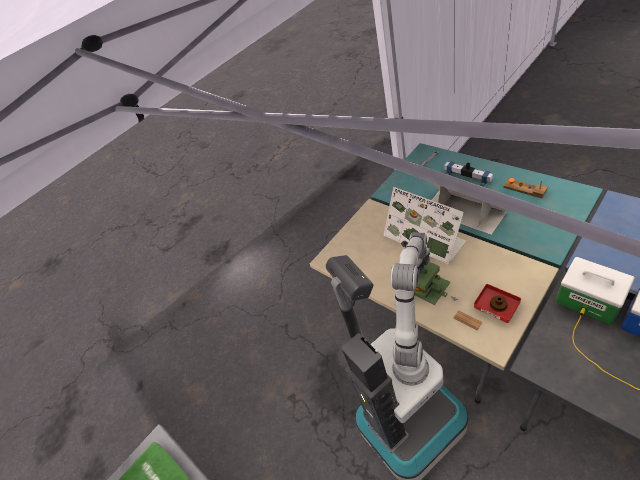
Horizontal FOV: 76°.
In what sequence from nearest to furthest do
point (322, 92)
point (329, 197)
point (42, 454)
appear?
point (42, 454) < point (329, 197) < point (322, 92)

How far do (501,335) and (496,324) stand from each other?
0.189 feet

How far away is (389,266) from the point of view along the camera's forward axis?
225.4 centimetres

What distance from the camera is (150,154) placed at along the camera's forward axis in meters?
5.23

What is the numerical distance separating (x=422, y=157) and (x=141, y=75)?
2097 mm

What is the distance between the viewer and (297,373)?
9.086 feet

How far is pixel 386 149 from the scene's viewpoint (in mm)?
4142

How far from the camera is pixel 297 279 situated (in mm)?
3306

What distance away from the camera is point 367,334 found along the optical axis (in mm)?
2837

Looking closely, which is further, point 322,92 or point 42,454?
point 322,92

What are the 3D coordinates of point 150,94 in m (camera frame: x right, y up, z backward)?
(-0.614, 0.527, -1.480)

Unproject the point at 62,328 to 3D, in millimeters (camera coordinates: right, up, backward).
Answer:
(-2251, -774, -3571)

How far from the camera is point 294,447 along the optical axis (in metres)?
2.46

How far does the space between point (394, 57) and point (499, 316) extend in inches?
63.19

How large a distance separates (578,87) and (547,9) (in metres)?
0.95

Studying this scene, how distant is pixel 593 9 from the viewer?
498.0 cm

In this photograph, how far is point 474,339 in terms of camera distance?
1.87 m

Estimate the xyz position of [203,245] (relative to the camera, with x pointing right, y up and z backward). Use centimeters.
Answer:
(-109.7, -5.2, -384.6)

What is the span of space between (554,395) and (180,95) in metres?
6.17

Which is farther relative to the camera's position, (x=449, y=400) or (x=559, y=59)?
(x=559, y=59)

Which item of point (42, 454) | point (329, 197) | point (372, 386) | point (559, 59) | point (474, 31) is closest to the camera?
point (372, 386)

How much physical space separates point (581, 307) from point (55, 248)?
4.75 metres

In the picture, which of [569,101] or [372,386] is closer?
[372,386]
